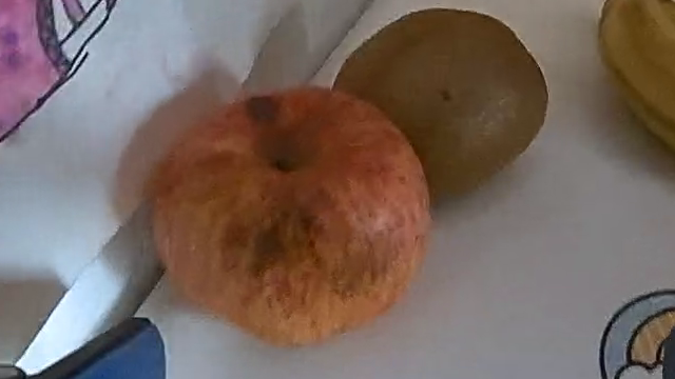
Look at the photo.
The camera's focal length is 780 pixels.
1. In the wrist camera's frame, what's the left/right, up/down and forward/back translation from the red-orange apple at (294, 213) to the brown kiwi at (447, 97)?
35 mm to the right; 27 mm up; 54 mm forward
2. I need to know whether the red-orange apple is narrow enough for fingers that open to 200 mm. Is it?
Yes
